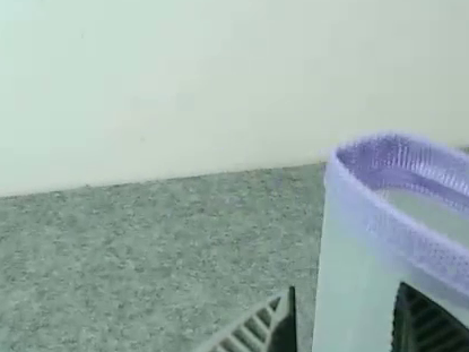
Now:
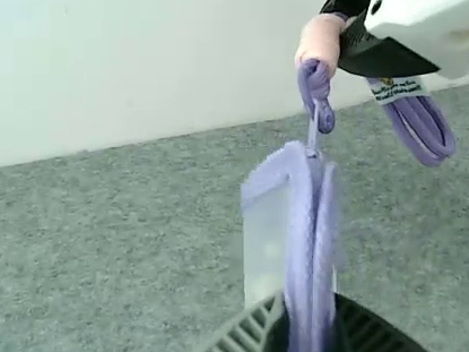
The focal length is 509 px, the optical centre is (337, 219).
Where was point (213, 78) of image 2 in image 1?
[231, 120]
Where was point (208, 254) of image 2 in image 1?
[208, 316]
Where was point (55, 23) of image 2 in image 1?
[68, 52]
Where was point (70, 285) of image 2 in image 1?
[50, 342]
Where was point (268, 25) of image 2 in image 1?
[295, 70]
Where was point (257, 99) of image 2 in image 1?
[275, 144]
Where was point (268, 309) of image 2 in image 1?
on the gripper
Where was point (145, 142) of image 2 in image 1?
[152, 181]
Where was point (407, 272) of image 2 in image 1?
out of view
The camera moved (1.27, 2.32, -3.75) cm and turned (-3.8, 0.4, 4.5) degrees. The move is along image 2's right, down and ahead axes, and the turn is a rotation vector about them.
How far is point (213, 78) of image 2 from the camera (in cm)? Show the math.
Same point in image 1: (231, 120)
Lens distortion: small
With the camera's turn undone = (231, 120) rotated by (3.8, -0.4, -4.5) degrees = (217, 93)
Shift in y = 93 - 78 = 15 px
Pixels from centre = 93 - 219 = -126 px
Depth = (focal length * move down - pixels from centre * move ahead) / shift = (509 * 2.32 - (-126) * (-3.75)) / 15 = (1180.88 - 472.5) / 15 = 708.38 / 15 = 47.2 cm
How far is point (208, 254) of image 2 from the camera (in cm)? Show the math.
Same point in image 1: (208, 316)
Lens distortion: small
With the camera's turn undone = (208, 316) rotated by (3.8, -0.4, -4.5) degrees = (212, 291)
Shift in y = 291 - 254 = 37 px
Pixels from centre = 291 - 219 = 72 px
Depth = (focal length * move down - pixels from centre * move ahead) / shift = (509 * 2.32 - 72 * (-3.75)) / 37 = (1180.88 - (-270)) / 37 = 1450.88 / 37 = 39.2 cm
